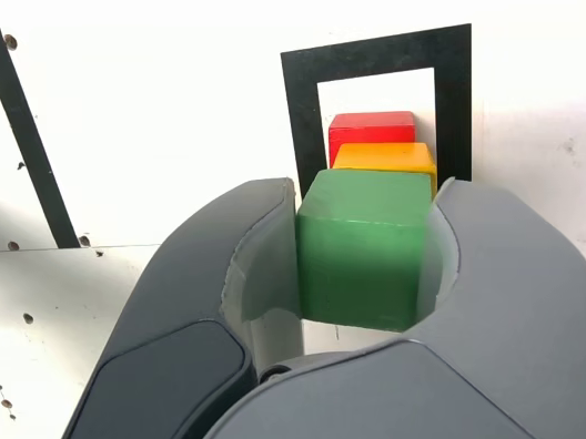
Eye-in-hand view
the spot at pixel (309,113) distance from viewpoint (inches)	9.6
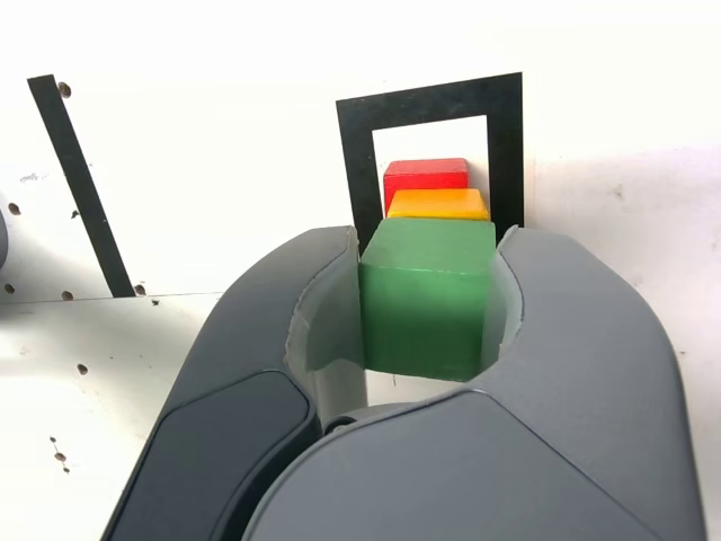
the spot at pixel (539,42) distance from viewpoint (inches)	8.3
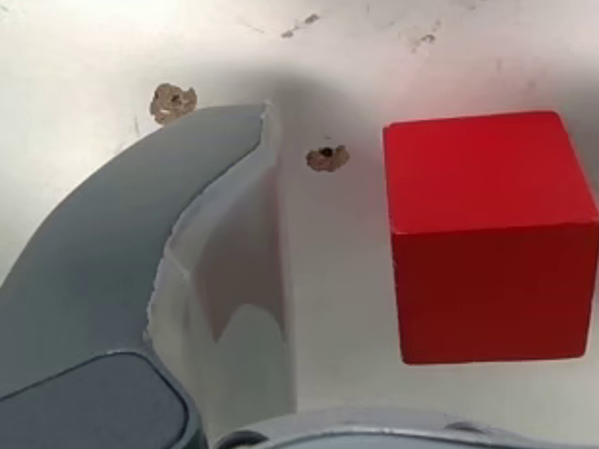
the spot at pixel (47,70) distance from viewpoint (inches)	6.8
